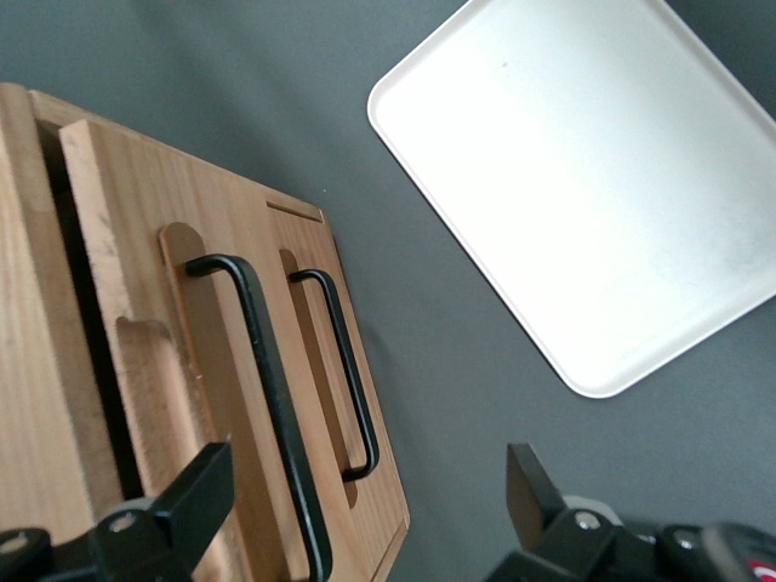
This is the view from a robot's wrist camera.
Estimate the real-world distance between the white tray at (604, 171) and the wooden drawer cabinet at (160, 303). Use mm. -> 387
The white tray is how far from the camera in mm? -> 425
